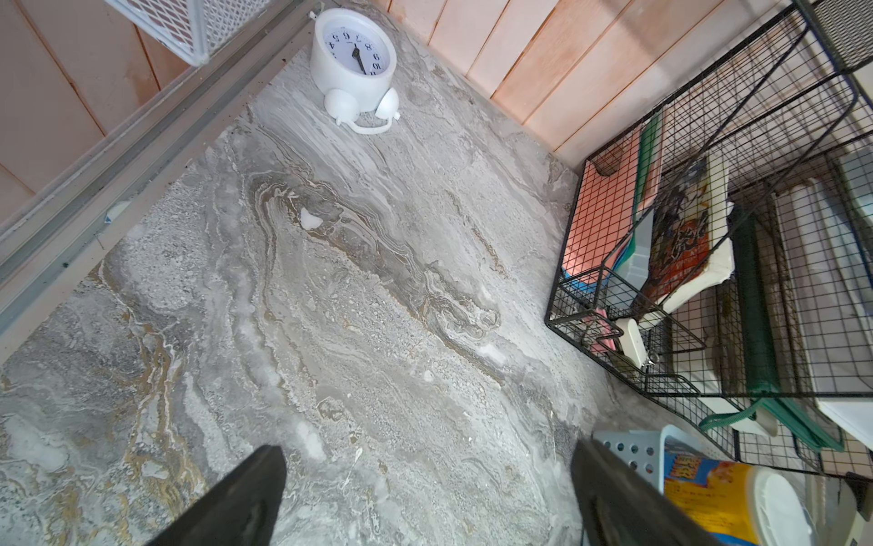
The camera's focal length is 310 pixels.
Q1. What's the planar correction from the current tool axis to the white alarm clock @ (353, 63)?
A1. Left by 3.2 inches; up by 5.2 inches

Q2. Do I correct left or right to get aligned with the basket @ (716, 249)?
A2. Right

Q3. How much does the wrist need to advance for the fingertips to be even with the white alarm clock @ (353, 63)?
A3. Around 12.8 inches

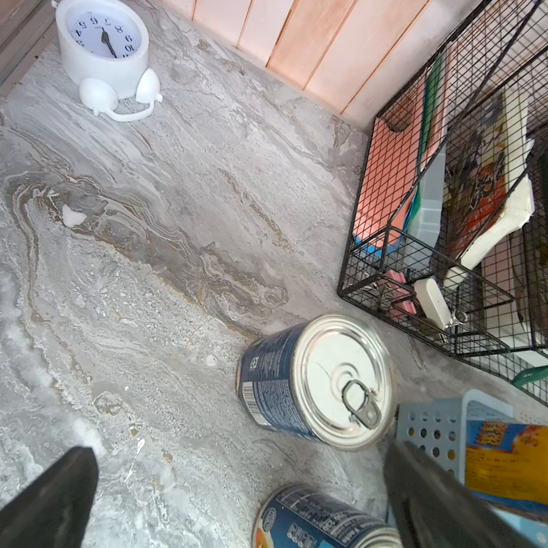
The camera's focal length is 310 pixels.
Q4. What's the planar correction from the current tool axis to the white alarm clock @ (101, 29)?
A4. Left by 5.7 inches; up by 6.4 inches

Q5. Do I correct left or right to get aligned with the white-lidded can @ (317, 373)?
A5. Right

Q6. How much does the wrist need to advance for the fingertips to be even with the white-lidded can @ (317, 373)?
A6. Around 3.7 inches

